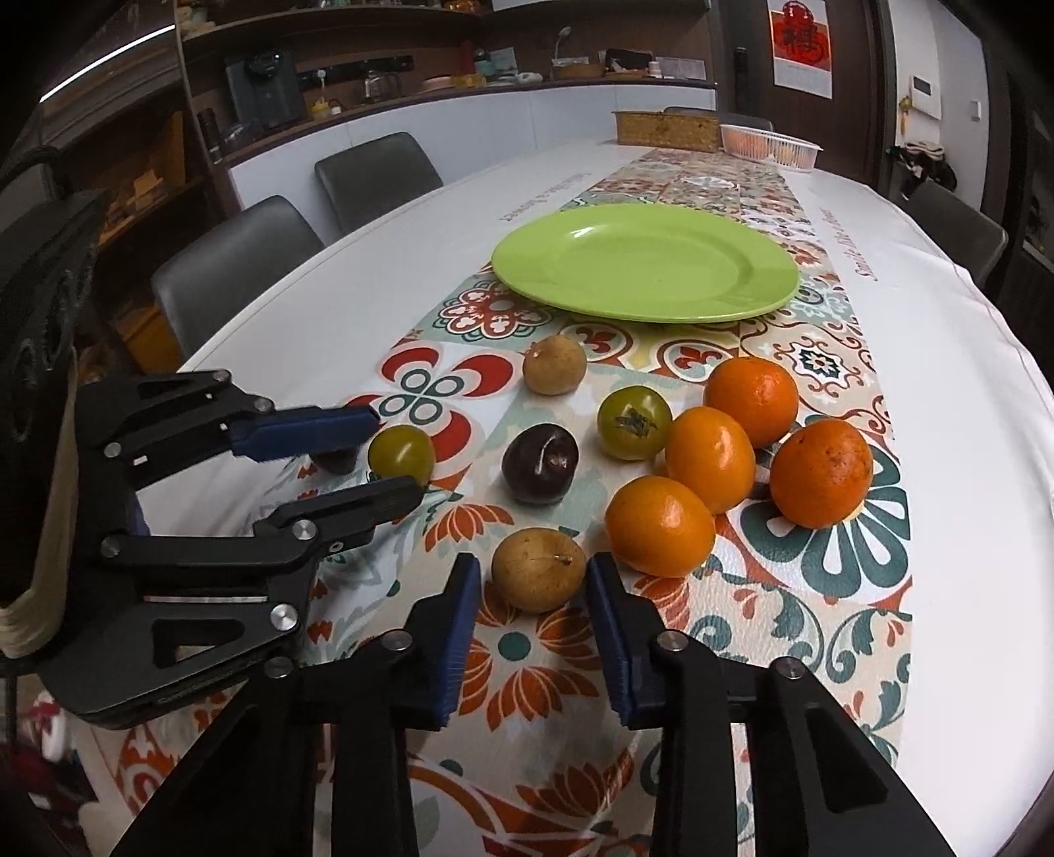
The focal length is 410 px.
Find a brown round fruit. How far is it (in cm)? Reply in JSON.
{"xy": [539, 571], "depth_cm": 11.0}
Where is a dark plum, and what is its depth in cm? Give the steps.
Pixel: (541, 462)
Opposite edges: (528, 505), (549, 422)
Apparent size = sqrt((549 - 528)^2 + (505 - 422)^2) = 86 px
Real size ≈ 3.0 cm
Distance = focal length * real size / apparent size = 410 * 3.0 / 86 = 14.3 cm
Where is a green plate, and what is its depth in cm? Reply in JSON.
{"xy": [646, 261], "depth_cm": 26.6}
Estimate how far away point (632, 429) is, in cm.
14.3
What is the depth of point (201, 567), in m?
0.075
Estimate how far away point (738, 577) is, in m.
0.120
